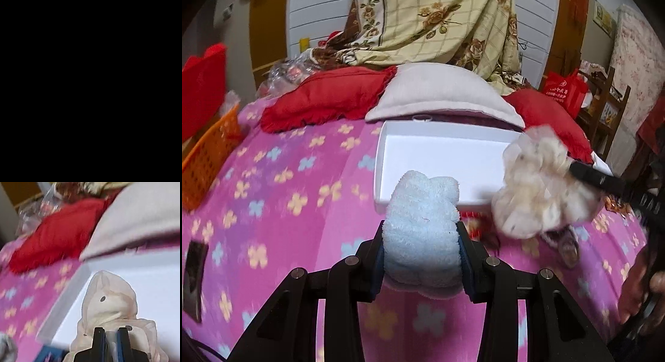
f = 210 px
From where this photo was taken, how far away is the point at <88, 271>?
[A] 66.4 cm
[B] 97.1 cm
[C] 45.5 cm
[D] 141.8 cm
[C] 45.5 cm
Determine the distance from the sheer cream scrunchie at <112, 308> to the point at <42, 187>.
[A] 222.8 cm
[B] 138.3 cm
[B] 138.3 cm
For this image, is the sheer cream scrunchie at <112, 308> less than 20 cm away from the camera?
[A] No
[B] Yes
[B] Yes
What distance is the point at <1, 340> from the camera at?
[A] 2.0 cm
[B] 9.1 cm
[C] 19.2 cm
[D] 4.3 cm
[C] 19.2 cm
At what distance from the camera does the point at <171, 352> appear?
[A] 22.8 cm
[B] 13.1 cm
[A] 22.8 cm
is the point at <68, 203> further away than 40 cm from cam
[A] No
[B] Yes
[B] Yes
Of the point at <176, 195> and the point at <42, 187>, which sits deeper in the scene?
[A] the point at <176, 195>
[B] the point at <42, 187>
[B] the point at <42, 187>
